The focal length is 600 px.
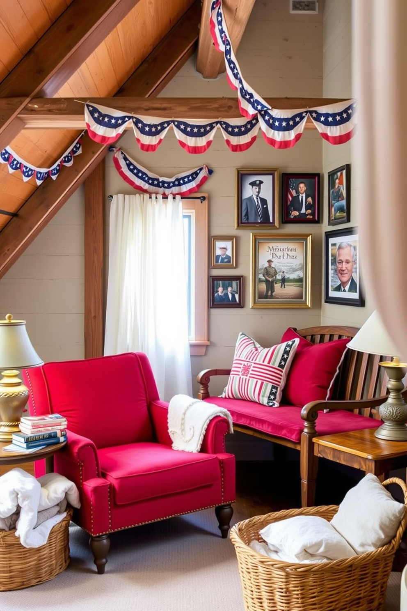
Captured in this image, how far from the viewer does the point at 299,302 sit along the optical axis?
4672 millimetres

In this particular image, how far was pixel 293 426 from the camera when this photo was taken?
11.0 ft

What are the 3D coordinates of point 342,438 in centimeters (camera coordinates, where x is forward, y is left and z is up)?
(301, -70, -67)

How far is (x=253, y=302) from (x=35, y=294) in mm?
1707

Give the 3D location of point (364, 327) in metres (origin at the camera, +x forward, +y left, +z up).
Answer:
(3.05, -0.82, -0.11)

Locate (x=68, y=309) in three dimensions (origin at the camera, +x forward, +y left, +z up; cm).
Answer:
(466, 105, -3)

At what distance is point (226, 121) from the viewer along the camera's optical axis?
318 cm

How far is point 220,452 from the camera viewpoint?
3254 millimetres

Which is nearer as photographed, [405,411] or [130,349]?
[405,411]

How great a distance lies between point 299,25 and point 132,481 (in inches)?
145

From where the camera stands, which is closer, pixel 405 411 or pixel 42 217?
pixel 405 411

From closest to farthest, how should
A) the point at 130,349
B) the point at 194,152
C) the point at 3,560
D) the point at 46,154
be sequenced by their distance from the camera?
1. the point at 3,560
2. the point at 194,152
3. the point at 46,154
4. the point at 130,349

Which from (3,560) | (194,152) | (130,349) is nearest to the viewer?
(3,560)

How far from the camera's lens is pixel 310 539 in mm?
2266

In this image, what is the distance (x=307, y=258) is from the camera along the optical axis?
4.64 m

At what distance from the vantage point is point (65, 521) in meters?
2.77

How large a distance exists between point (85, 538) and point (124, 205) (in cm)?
245

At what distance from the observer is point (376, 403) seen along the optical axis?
3.32 metres

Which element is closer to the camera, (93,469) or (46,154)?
(93,469)

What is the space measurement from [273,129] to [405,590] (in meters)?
2.64

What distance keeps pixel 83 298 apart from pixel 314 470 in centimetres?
233

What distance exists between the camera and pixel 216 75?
4.61 meters

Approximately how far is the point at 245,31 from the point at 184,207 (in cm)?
144
